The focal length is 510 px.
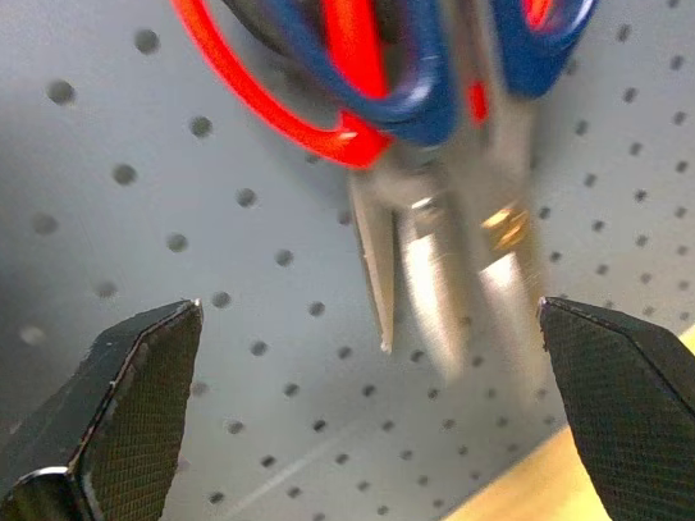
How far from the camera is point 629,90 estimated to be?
0.193m

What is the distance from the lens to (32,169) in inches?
4.95

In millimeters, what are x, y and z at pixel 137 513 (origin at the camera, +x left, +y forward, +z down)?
(29, 68, 36)

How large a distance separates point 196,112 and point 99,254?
49 millimetres

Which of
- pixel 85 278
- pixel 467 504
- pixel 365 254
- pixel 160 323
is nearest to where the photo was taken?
pixel 160 323

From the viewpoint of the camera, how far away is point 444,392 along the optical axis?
22.3 cm

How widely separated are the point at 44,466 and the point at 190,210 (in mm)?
100

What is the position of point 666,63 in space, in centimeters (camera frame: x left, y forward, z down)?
(-12.1, 19.6, -7.5)

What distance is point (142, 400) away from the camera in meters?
0.071

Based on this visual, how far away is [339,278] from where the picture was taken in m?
0.171

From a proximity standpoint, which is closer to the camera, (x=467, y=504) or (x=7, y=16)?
(x=7, y=16)

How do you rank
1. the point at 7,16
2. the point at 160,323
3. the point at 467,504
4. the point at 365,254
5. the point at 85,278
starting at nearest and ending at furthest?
the point at 160,323, the point at 7,16, the point at 85,278, the point at 365,254, the point at 467,504

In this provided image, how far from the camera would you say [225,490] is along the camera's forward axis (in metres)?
0.194

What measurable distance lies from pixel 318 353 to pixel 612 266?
144 millimetres

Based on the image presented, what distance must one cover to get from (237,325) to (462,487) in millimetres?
164

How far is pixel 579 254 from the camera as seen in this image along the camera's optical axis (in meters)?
0.219

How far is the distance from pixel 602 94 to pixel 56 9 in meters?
0.177

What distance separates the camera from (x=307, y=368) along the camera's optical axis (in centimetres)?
18.5

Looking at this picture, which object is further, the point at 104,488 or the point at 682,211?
the point at 682,211

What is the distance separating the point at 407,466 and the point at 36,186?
0.628ft

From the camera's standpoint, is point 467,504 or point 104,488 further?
point 467,504

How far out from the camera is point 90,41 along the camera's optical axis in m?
0.120

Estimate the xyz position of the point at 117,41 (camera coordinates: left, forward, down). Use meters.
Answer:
(0.057, 0.122, -0.055)
